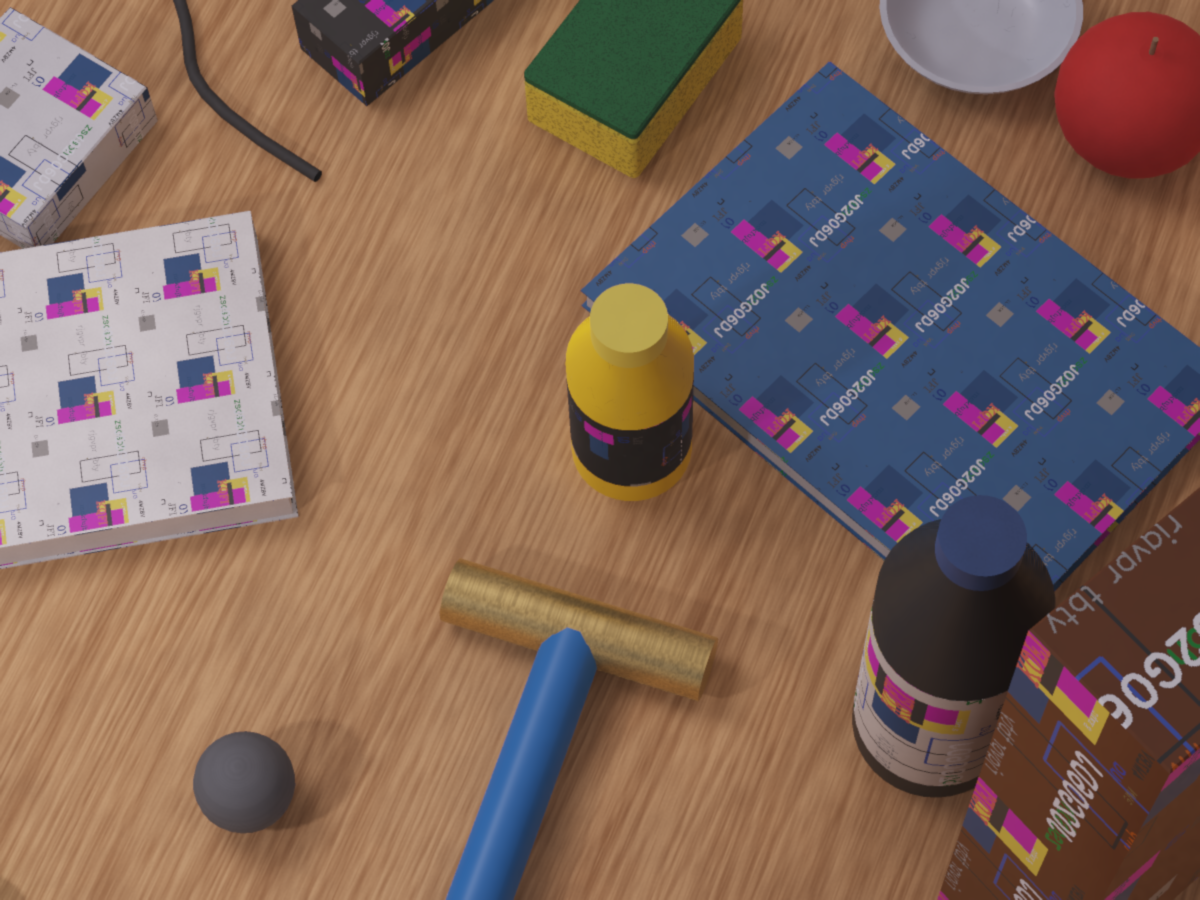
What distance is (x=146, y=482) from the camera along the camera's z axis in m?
1.112

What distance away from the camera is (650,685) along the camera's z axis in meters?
1.079

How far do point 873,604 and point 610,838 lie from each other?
0.163 meters

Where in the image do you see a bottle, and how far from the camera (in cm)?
(630,395), 104.8 cm

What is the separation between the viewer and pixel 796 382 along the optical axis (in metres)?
1.132

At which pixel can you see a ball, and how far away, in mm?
[244,782], 1037 mm

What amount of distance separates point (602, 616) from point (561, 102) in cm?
23.9

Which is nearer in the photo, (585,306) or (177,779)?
(177,779)

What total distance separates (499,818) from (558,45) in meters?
0.348

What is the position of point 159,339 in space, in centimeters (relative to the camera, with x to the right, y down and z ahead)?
(-18.7, -4.7, 114.0)

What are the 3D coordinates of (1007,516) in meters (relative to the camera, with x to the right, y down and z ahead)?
(0.139, 0.023, 0.915)

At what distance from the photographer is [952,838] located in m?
1.062

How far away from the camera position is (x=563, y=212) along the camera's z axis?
1187 mm

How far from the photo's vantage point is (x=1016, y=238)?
1.160 meters

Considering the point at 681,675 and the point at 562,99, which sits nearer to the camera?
the point at 681,675

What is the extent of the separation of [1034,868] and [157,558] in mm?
404

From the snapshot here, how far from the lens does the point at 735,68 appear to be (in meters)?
1.217

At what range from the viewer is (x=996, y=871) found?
947 mm

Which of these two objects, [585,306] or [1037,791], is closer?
[1037,791]
